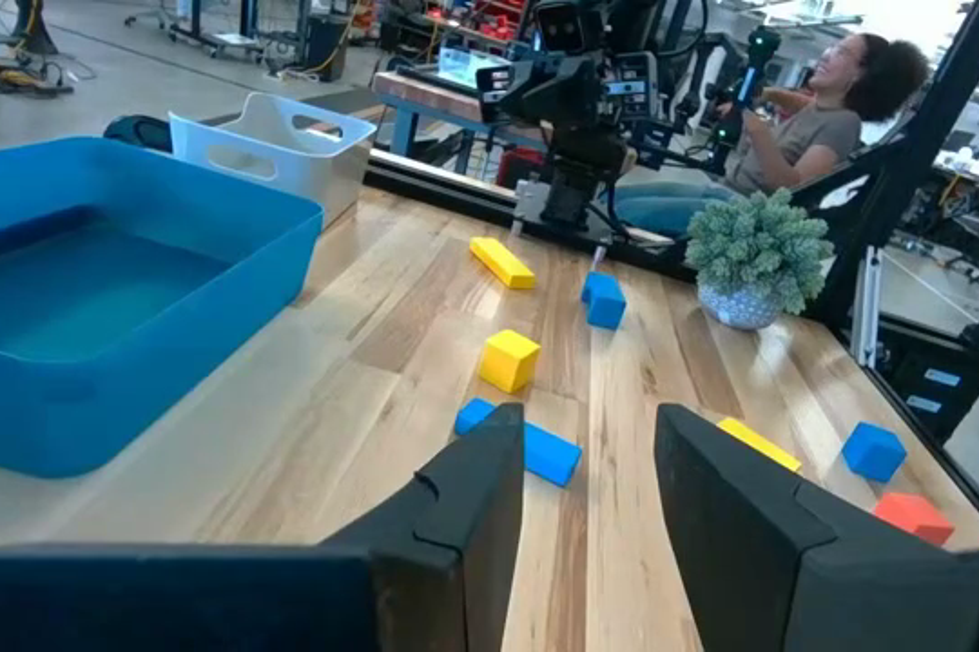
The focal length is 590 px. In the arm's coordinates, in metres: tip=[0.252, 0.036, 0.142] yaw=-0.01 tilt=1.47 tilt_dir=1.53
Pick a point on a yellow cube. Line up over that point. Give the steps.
Yellow cube: at (512, 352)
Going straight down, the gripper lands: below the image
Error right in the image ≈ 0.001 m
Error up in the image ≈ 0.272 m
Image right, in the arm's axes = (cos(yaw), sin(yaw)) = (cos(-0.01), sin(-0.01)) = (1.000, -0.010)
Image up, in the arm's axes = (-sin(yaw), cos(yaw)) = (0.010, 1.000)
Move = error right × image right + error up × image up = 0.001 × (1.000, -0.010) + 0.272 × (0.010, 1.000) = (0.004, 0.272) m
Goal = tip + move = (0.252, 0.036) + (0.004, 0.272) = (0.256, 0.308) m
Distance to move = √(0.004² + 0.272²) = 0.272 m
Lined up already (within 0.02 m)? 0.272 ≥ 0.02, so no
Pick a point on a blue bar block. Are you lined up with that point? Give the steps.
Blue bar block: at (552, 453)
Going straight down, the gripper lands: below the image
Error right in the image ≈ 0.034 m
Error up in the image ≈ 0.189 m
Image right, in the arm's axes = (cos(yaw), sin(yaw)) = (cos(-0.01), sin(-0.01)) = (1.000, -0.010)
Image up, in the arm's axes = (-sin(yaw), cos(yaw)) = (0.010, 1.000)
Move = error right × image right + error up × image up = 0.034 × (1.000, -0.010) + 0.189 × (0.010, 1.000) = (0.036, 0.189) m
Goal = tip + move = (0.252, 0.036) + (0.036, 0.189) = (0.288, 0.225) m
Distance to move = √(0.036² + 0.189²) = 0.192 m
Lined up (within 0.02 m)? 0.192 ≥ 0.02, so no
